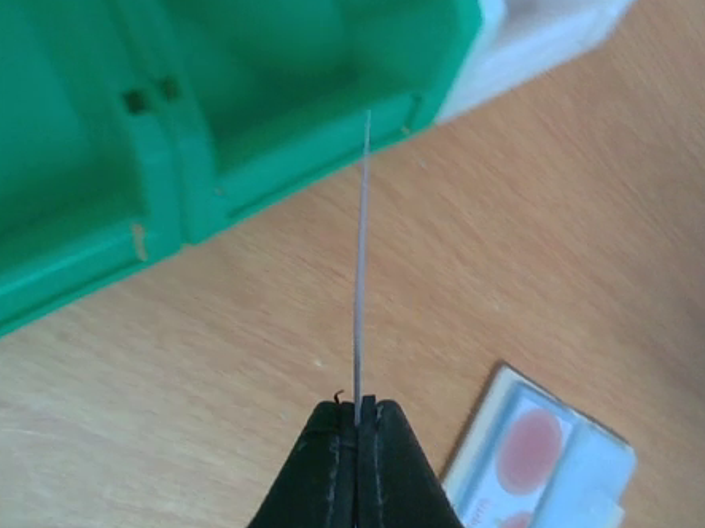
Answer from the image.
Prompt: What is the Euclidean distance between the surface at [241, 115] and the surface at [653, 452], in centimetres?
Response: About 39.0 cm.

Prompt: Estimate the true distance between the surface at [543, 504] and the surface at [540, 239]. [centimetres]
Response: Roughly 16.8 cm in a straight line.

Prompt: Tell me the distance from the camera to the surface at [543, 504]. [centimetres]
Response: Maybe 39.8 cm.

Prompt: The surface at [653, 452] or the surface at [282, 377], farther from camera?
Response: It would be the surface at [653, 452].

